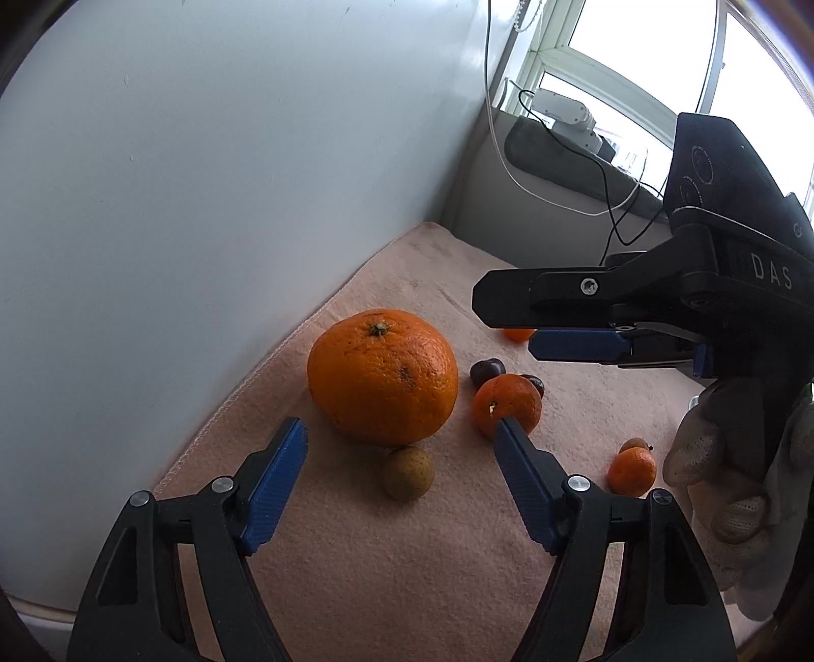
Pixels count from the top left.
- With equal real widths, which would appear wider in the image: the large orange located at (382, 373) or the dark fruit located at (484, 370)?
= the large orange
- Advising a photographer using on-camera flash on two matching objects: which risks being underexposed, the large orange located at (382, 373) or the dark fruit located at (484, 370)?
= the dark fruit
